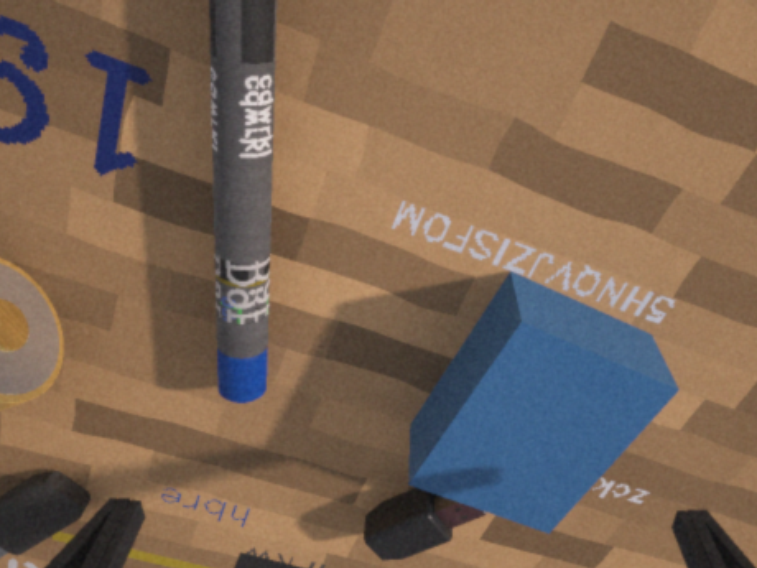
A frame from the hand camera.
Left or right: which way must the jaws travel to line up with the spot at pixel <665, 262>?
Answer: right
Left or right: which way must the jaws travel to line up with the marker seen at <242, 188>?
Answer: left
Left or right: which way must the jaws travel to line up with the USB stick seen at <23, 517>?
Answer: left
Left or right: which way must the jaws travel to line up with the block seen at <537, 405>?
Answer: right
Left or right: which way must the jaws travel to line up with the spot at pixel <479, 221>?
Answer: right
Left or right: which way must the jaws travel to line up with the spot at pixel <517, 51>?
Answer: right
